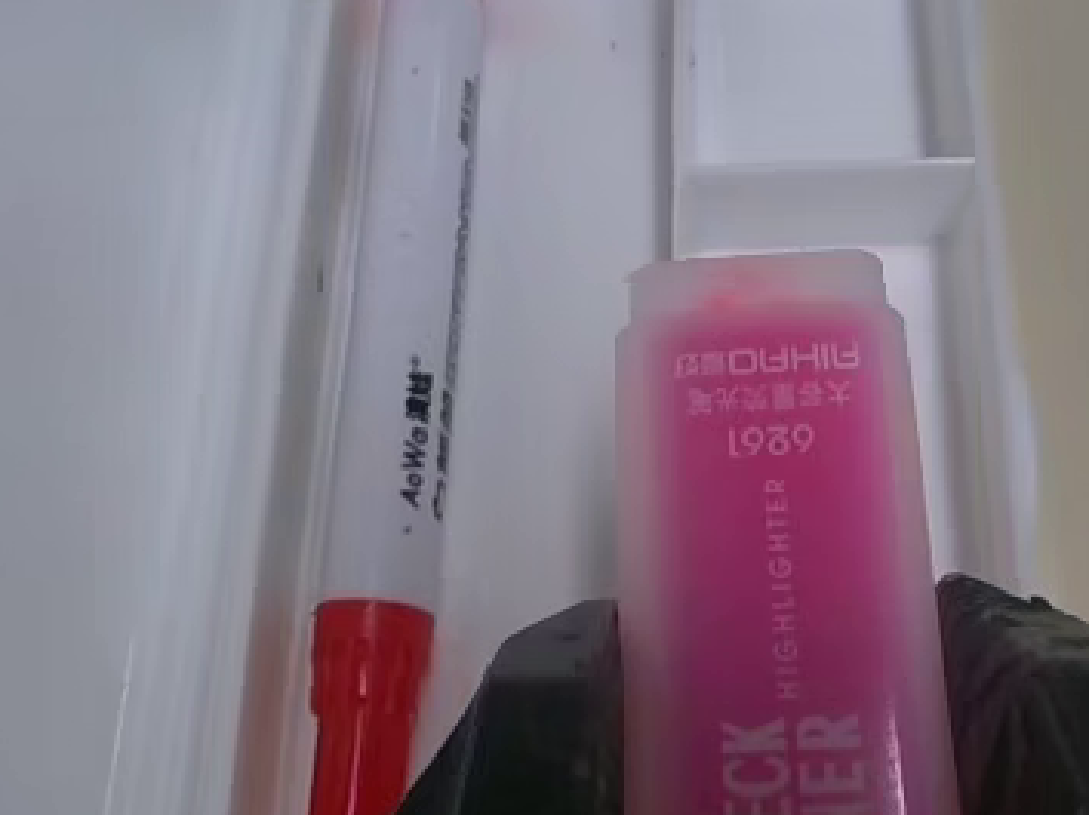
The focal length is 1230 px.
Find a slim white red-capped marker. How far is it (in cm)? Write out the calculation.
Position in the image: (401, 361)
Opposite edges: (338, 414), (451, 426)
Size in the image = sqrt((451 - 338)^2 + (426 - 414)^2) = 114 px
True size ≈ 1.4 cm
Distance = focal length * true size / size in the image = 1230 * 1.4 / 114 = 15.1 cm
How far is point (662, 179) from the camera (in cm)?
16.4
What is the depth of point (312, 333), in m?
0.153
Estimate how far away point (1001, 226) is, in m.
0.160
